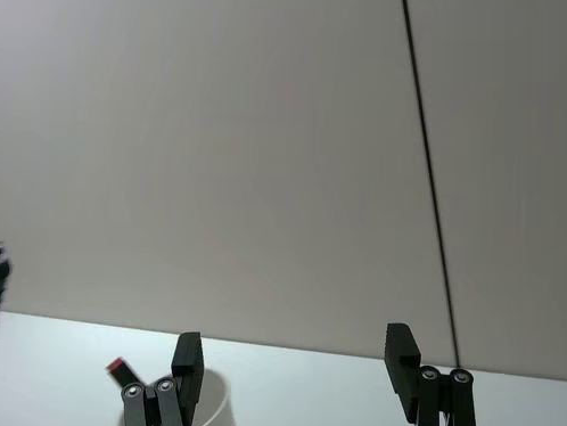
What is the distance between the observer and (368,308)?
1.605ft

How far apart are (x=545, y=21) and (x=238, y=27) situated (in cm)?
26.2

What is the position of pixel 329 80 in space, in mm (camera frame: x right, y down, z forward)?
(42, -122, 410)

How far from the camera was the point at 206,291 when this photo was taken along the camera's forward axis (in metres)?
0.60

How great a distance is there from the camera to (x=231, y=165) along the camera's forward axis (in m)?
0.50

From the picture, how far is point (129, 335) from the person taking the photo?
695mm

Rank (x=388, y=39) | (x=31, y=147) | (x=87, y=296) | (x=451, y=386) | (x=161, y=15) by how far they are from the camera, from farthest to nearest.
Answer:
(x=87, y=296)
(x=31, y=147)
(x=161, y=15)
(x=388, y=39)
(x=451, y=386)

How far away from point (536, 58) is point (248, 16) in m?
0.25

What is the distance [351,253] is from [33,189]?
0.51 metres

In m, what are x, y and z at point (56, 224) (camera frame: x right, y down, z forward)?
(-0.355, 0.019, 0.697)

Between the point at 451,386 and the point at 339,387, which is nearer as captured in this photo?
the point at 451,386

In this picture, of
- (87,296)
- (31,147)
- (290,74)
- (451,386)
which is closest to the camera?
(451,386)

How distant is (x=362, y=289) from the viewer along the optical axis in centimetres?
48.4

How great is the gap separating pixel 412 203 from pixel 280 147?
143mm

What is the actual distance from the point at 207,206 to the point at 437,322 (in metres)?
0.29

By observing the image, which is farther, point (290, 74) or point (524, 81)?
point (290, 74)

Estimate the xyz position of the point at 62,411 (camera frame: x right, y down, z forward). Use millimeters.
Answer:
(-285, 256, 573)

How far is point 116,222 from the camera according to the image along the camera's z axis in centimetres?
63.3

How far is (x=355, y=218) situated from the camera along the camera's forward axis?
0.45 metres

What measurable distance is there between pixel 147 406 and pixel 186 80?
400 millimetres

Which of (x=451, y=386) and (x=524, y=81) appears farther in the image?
(x=524, y=81)

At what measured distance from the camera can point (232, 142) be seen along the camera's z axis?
19.23 inches

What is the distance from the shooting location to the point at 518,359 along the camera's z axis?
1.408ft
